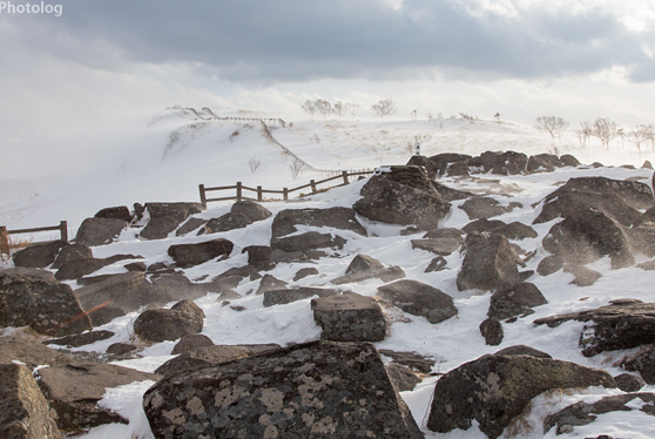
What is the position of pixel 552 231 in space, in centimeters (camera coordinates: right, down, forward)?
(425, 23, 915)

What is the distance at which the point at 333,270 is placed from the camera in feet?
37.6

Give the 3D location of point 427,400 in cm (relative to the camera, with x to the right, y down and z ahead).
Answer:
(90, 162, 443)

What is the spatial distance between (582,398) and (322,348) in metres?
2.10

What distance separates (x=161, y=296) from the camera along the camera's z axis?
10.4 m

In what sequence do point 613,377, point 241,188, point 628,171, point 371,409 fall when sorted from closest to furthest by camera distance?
point 371,409
point 613,377
point 628,171
point 241,188

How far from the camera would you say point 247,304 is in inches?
367

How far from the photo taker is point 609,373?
459 cm

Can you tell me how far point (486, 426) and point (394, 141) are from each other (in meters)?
59.7

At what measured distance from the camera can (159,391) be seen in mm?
3324

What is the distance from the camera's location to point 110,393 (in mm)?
4567

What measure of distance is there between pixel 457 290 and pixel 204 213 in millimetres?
12290

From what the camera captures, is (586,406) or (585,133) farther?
(585,133)

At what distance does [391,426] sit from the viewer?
3297 millimetres

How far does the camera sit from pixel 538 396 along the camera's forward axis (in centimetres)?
389

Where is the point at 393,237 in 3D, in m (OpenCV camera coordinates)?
(1.93, 0.52, 14.17)

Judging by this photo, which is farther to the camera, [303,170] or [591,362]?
[303,170]

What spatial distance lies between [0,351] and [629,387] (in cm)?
672

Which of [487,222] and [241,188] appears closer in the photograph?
[487,222]

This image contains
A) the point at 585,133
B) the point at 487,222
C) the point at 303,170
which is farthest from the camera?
the point at 585,133

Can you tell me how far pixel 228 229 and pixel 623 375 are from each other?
13.4 meters

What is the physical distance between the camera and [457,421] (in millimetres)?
3959

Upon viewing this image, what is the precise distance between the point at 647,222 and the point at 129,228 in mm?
16418
